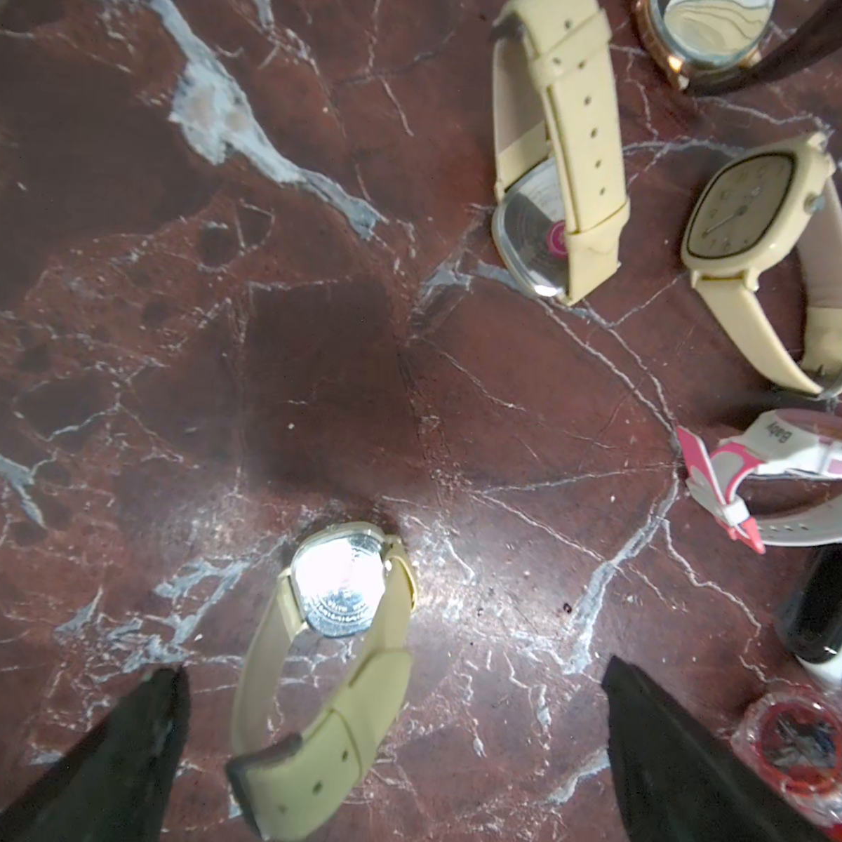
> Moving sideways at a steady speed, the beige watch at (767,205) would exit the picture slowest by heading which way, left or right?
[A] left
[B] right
A
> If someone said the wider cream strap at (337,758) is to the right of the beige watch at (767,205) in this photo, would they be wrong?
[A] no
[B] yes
B
